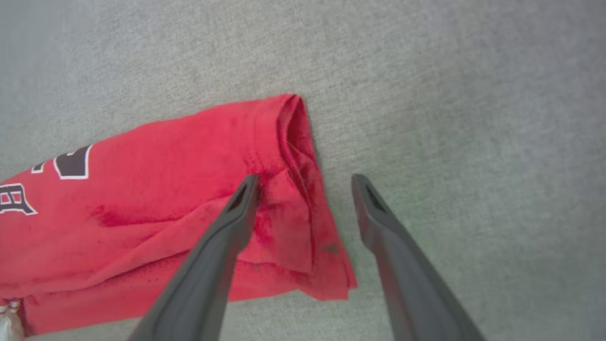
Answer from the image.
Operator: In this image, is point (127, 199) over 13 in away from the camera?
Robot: no
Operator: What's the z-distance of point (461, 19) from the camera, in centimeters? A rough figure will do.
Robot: 11 cm
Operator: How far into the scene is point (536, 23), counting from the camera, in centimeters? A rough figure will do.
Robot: 10 cm
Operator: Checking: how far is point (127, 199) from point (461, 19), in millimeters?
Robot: 211 mm
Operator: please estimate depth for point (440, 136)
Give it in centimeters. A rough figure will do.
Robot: 11 cm
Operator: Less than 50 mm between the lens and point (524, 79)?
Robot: no
